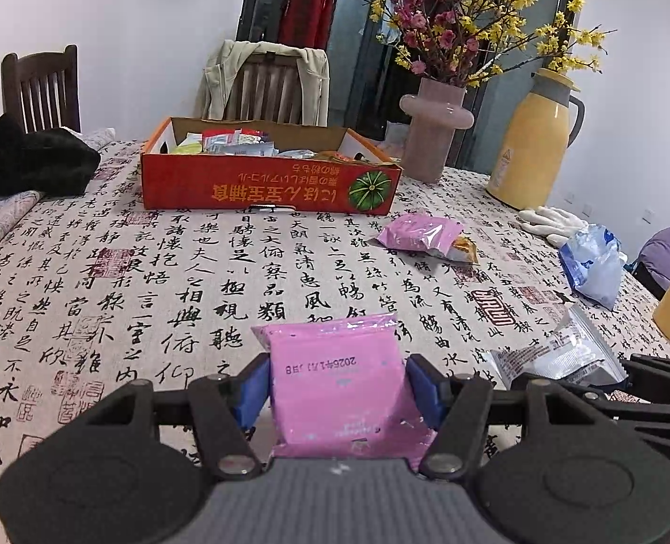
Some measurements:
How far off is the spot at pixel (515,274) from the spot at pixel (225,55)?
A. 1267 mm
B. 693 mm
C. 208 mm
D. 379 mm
A. 1267 mm
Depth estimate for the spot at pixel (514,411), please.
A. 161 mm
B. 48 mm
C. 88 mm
C. 88 mm
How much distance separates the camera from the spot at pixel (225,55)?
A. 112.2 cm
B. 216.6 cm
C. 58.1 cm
A. 112.2 cm
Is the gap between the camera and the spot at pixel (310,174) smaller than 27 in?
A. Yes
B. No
A. Yes
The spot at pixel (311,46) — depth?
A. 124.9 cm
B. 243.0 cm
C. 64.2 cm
A. 124.9 cm
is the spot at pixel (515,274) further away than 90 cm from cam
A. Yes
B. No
B. No
